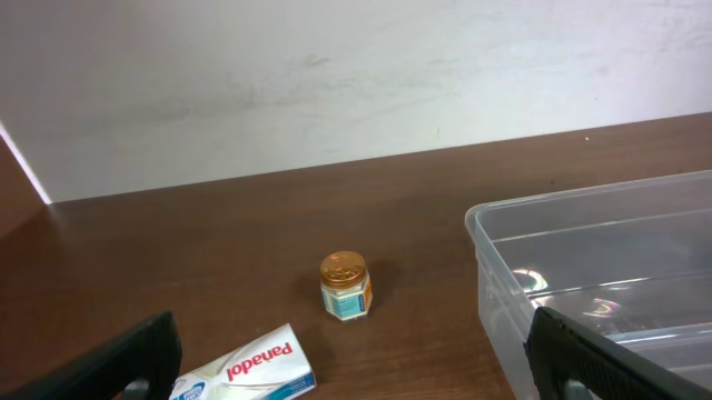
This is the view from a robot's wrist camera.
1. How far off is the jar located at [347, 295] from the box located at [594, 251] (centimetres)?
20.8
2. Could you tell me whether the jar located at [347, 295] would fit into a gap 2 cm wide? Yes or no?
no
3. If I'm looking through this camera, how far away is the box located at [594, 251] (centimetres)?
29.5
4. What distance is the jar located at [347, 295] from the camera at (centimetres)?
30.7
